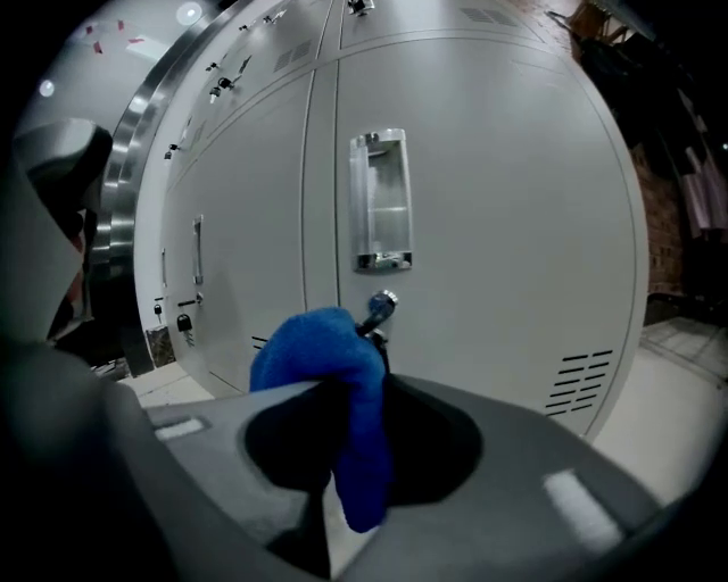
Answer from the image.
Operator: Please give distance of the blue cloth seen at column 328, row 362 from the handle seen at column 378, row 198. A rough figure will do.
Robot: 11 centimetres
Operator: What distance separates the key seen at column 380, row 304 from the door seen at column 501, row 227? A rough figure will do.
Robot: 9 centimetres
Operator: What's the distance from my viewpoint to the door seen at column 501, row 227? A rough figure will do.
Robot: 9 centimetres
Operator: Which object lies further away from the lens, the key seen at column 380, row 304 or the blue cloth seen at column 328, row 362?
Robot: the key
